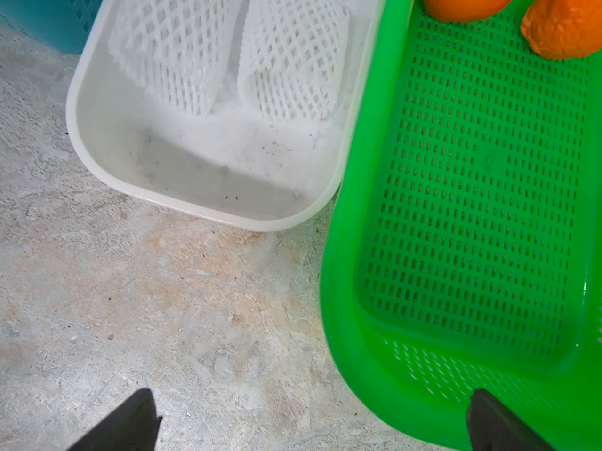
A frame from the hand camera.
Please compute the straight-line distance between the white tub seen at <84, 153> and the spot at pixel <163, 113>. Roughly is fine.
Answer: A string stretched from the white tub seen at <84, 153> to the spot at pixel <163, 113> would measure 0.09 m.
Which is the more faraway one, the spot at pixel <220, 410> or the white tub seen at <84, 153>?
Answer: Between the spot at pixel <220, 410> and the white tub seen at <84, 153>, the more distant from the lens is the spot at pixel <220, 410>.
Could you estimate how far the spot at pixel <70, 343> is from the camera? Roughly is fine.
Answer: The depth of the spot at pixel <70, 343> is 0.23 m.
farther from camera: the spot at pixel <416, 51> than the spot at pixel <128, 313>?
Answer: yes
The spot at pixel <163, 113> vs the spot at pixel <132, 11>: is the first one nearer the camera?
Answer: no
The spot at pixel <17, 58> — depth? Roughly is fine.
Answer: The depth of the spot at pixel <17, 58> is 0.25 m.
